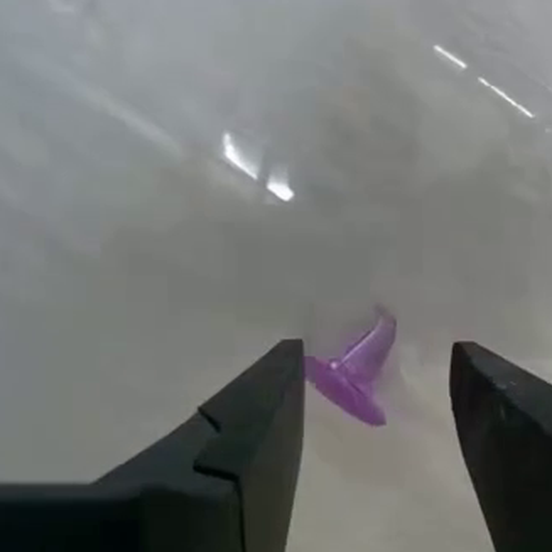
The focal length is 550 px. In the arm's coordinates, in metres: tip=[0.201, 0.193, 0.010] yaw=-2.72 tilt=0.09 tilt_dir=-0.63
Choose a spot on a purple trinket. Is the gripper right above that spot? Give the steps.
Purple trinket: at (357, 378)
Going straight down, the gripper lands at: (387, 350)
Error right in the picture ≈ -0.007 m
Error up in the picture ≈ -0.007 m
Picture right, in the arm's axes = (cos(yaw), sin(yaw)) = (cos(-2.72), sin(-2.72)) = (-0.912, -0.409)
Picture up, in the arm's axes = (-sin(yaw), cos(yaw)) = (0.409, -0.912)
Move = error right × picture right + error up × picture up = -0.007 × (-0.912, -0.409) + (-0.007) × (0.409, -0.912) = (0.004, 0.009) m
New position = tip + move = (0.201, 0.193) + (0.004, 0.009) = (0.205, 0.202) m
Distance to move = √(0.004² + 0.009²) = 0.010 m
Lined up (within 0.02 m)? 0.010 < 0.02, so yes
